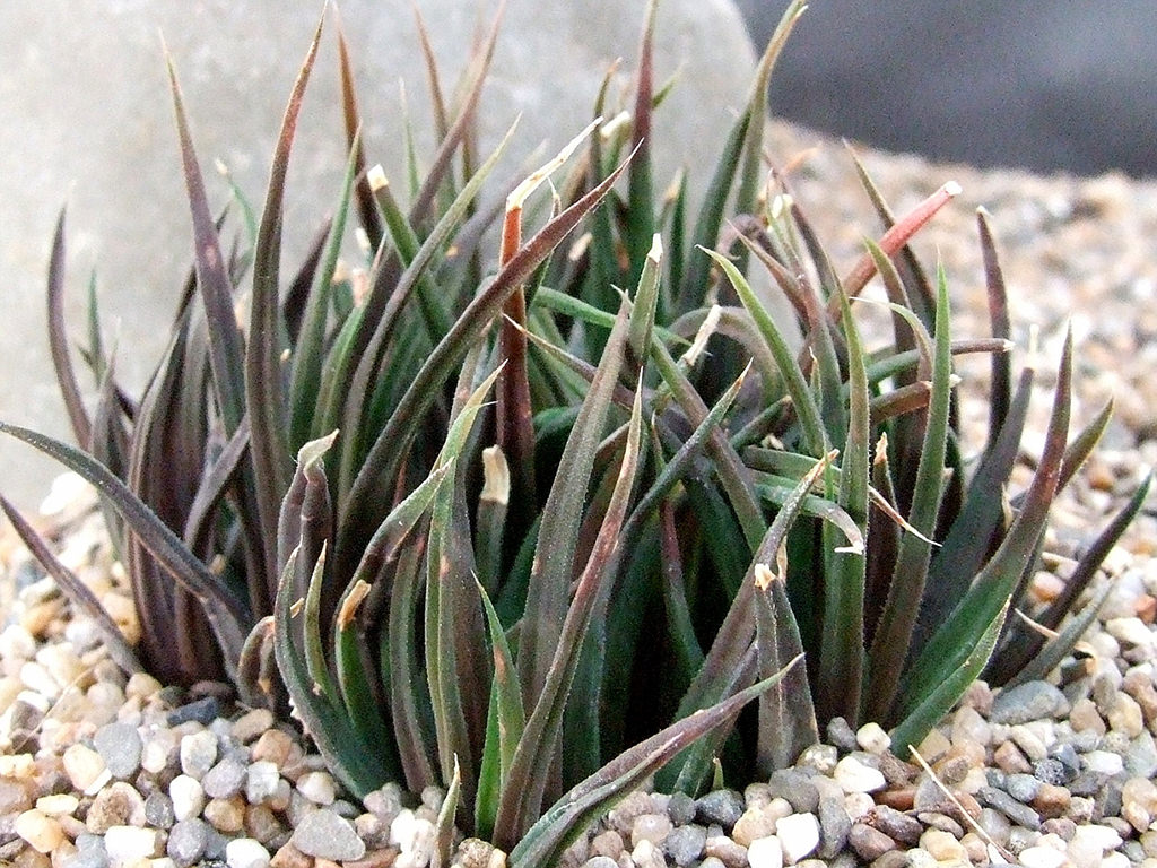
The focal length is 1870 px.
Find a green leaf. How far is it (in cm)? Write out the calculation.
Location: (269, 331)
Endpoints: (269, 563), (320, 20)
Size in the image = √((320 - 269)² + (563 - 20)²) = 545 px
Real size ≈ 5.9 cm
Distance from the camera = focal length × real size / size in the image = 1870 × 5.9 / 545 = 20.2 cm
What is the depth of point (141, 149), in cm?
29.9
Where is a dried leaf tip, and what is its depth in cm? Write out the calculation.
Location: (547, 170)
Endpoints: (507, 207), (601, 118)
Size in the image = √((601 - 507)² + (207 - 118)²) = 129 px
Real size ≈ 1.3 cm
Distance from the camera = focal length × real size / size in the image = 1870 × 1.3 / 129 = 18.8 cm
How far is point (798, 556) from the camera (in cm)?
20.9
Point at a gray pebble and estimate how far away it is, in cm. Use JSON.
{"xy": [1027, 704], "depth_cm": 22.3}
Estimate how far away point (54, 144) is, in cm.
29.7
